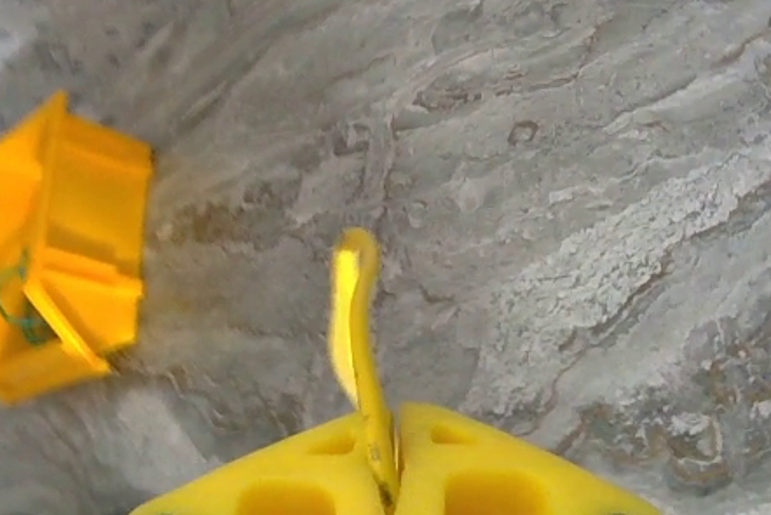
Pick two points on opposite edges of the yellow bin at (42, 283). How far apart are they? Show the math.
Actual size ≈ 18.9 cm
Edges: (25, 399), (79, 117)
Size in pixels = √((79 − 25)² + (399 − 117)²) = 287 px
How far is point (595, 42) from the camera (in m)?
0.288
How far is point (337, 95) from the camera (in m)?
0.387
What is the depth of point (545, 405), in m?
0.251
